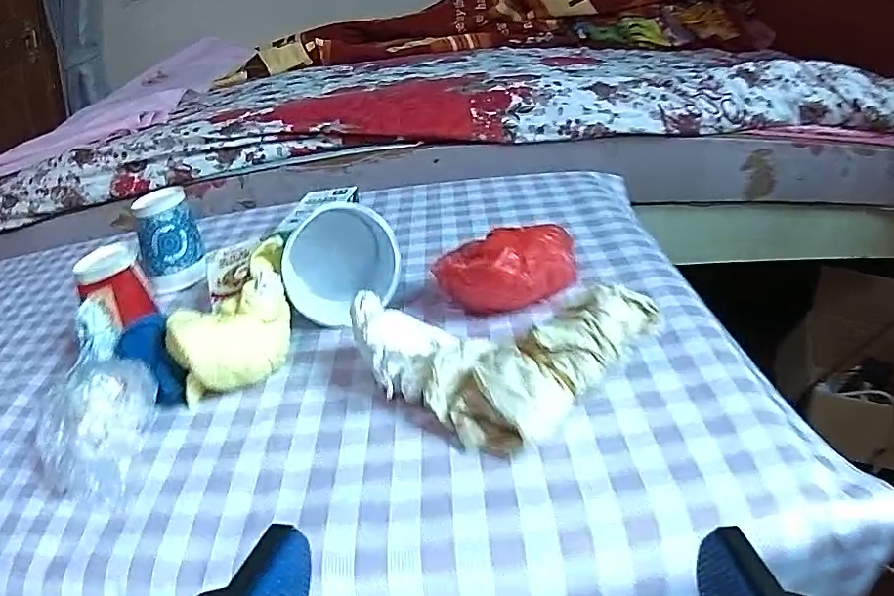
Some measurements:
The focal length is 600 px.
in the frame, does the red cup near [112, 289] sit left or right of the red bag near [507, 279]? Format: JSON
=> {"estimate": "left"}
Pick the yellow wad as your reference: is the beige crumpled wrapper to the left or to the right in the frame? Format: JSON
=> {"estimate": "right"}
When the beige crumpled wrapper is moved to the tipped white cup near [339, 267], is the motion up or down in the image? Format: JSON
=> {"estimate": "up"}
quick depth q: does the blue-patterned cup near [168, 237] need to go farther from the cam or closer to the cam to get to the beige crumpled wrapper? Format: JSON
=> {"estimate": "closer"}
With the gripper fingers opening to 0.1 m, is the red bag near [507, 279] narrow enough to fit between them? Format: JSON
=> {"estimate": true}
